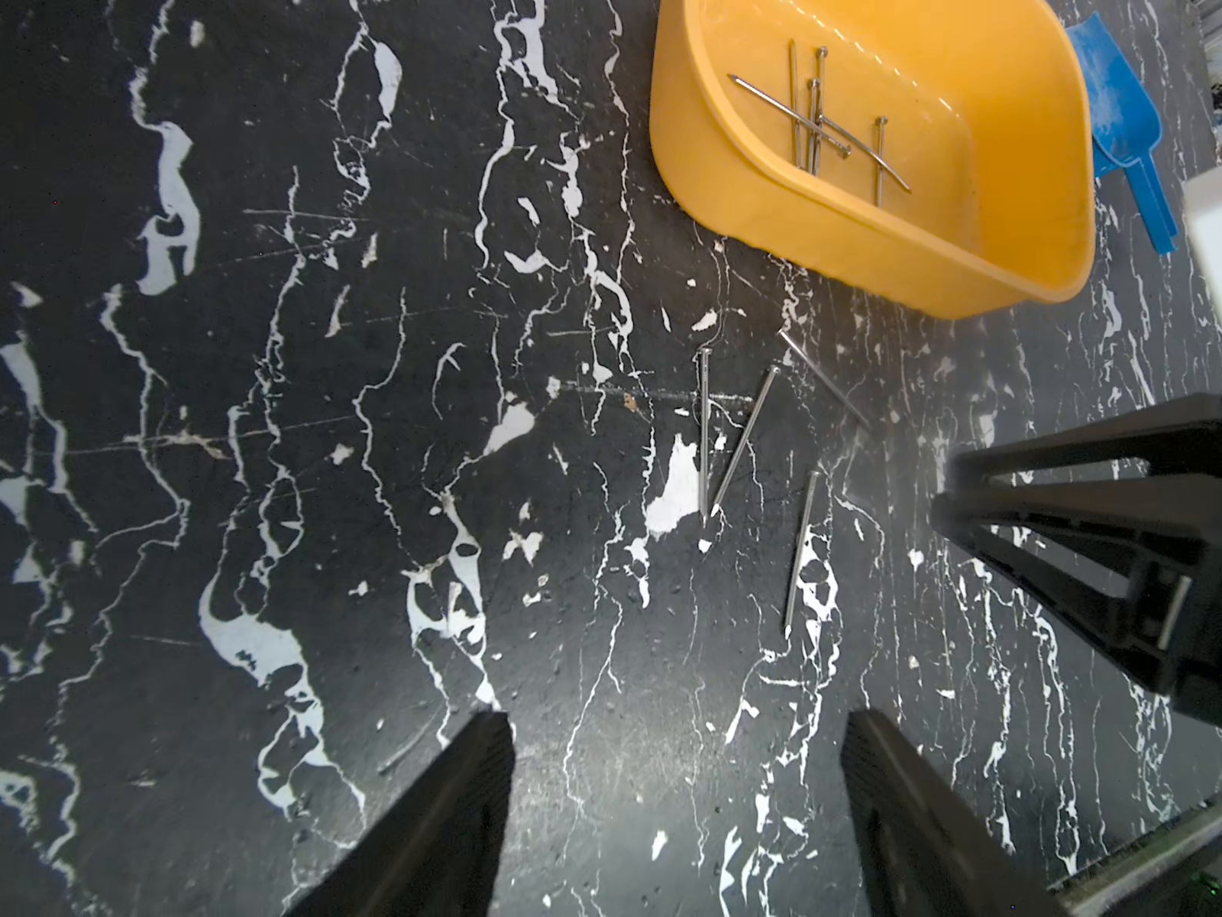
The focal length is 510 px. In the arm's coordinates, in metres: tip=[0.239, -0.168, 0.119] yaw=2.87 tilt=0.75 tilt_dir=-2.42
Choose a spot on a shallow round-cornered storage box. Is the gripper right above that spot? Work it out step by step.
Shallow round-cornered storage box: pixel (966, 71)
Spot straight below the gripper: (550, 630)
Error right in the picture: about 0.229 m
Error up in the picture: about 0.283 m
Picture right, in the arm's axes = (cos(yaw), sin(yaw)) = (cos(2.87), sin(2.87)) = (-0.963, 0.268)
Picture up, in the arm's axes = (-sin(yaw), cos(yaw)) = (-0.268, -0.963)
Move = error right * picture right + error up * picture up = 0.229 * (-0.963, 0.268) + 0.283 * (-0.268, -0.963) = (-0.296, -0.211) m
Goal = tip + move = (0.239, -0.168) + (-0.296, -0.211) = (-0.057, -0.379) m
Length of the move = sqrt((-0.296)^2 + (-0.211)^2) = 0.364 m
Lined up (within 0.02 m)? 0.364 >= 0.02, so no
